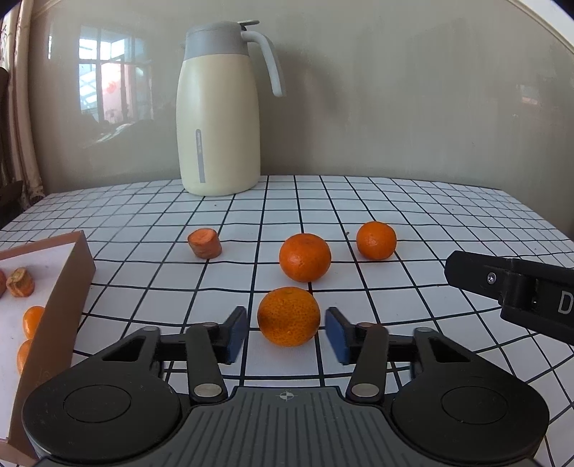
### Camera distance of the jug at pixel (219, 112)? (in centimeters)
33.0 cm

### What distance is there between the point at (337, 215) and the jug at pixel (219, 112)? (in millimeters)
216 mm

